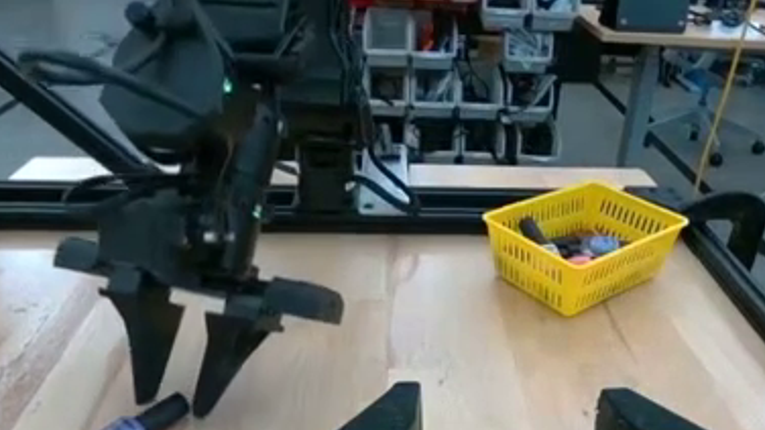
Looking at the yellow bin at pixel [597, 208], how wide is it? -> around 172 mm
